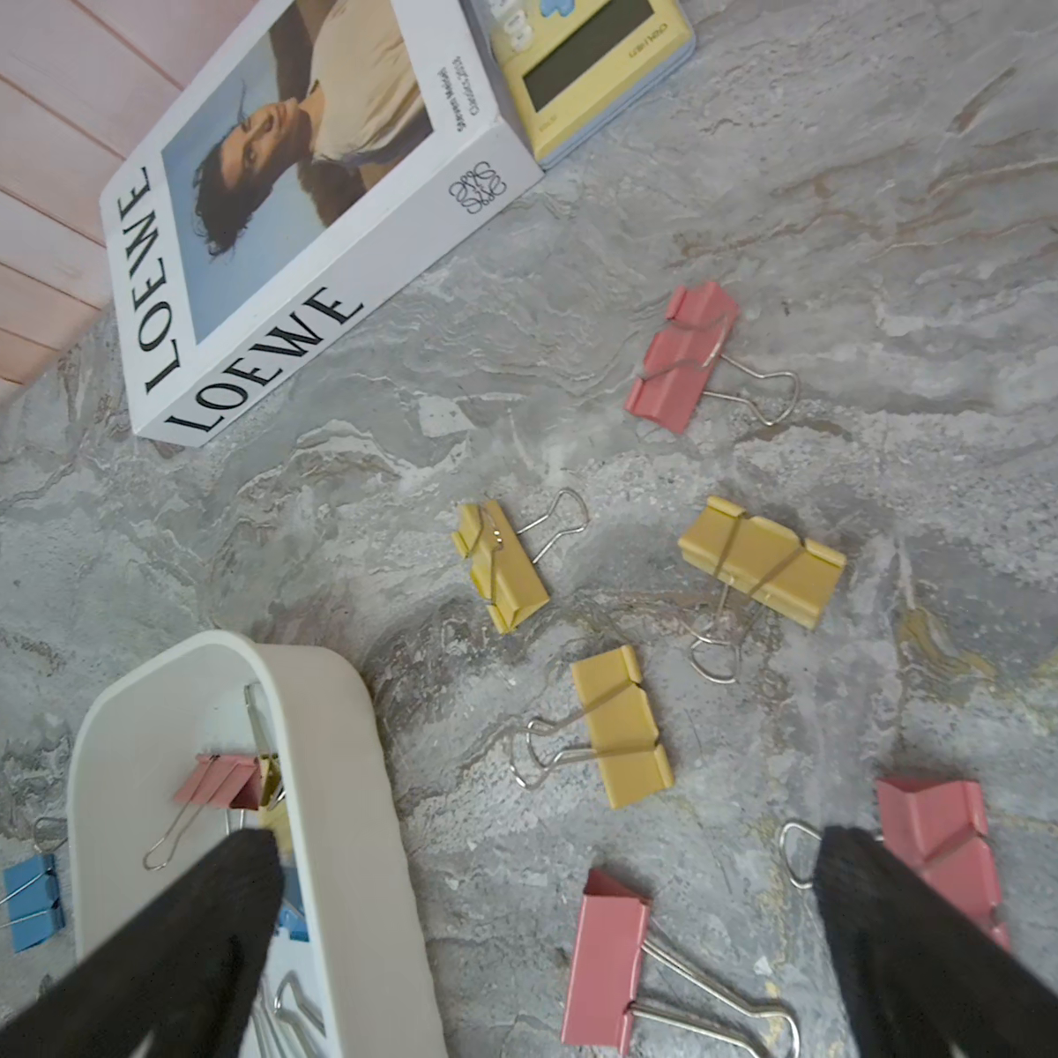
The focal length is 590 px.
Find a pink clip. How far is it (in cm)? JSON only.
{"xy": [930, 813], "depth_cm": 17.5}
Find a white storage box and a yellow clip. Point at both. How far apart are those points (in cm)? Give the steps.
White storage box: pixel (171, 711), depth ~ 31.9 cm
Yellow clip: pixel (741, 548), depth ~ 20.8 cm
Difference in the image plane ~ 28.5 cm
Depth difference = 31.9 - 20.8 = 11.1 cm
Total distance = sqrt(difference in the image plane**2 + depth difference**2) = sqrt(28.5**2 + 11.1**2) = 30.6 cm
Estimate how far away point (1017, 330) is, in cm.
19.2
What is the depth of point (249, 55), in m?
0.334
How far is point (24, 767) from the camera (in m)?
0.447
